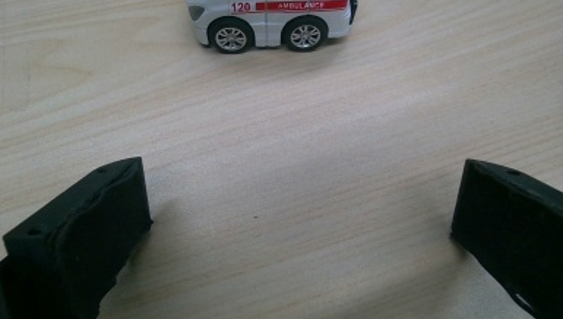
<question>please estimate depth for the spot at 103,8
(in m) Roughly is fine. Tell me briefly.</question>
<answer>Seen from the camera, the spot at 103,8 lies at a depth of 0.14 m.</answer>
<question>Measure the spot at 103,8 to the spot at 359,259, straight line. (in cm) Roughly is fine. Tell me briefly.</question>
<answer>The real-world distance between the spot at 103,8 and the spot at 359,259 is approximately 15 cm.</answer>
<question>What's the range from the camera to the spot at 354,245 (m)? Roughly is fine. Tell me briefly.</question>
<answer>The spot at 354,245 appears at a camera distance of 0.09 m.</answer>
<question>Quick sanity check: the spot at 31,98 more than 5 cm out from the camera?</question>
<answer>Yes.</answer>
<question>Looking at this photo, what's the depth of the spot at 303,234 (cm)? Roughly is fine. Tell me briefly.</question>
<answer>The spot at 303,234 is at a depth of 10 cm.</answer>
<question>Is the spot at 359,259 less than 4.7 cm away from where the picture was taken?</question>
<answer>No.</answer>
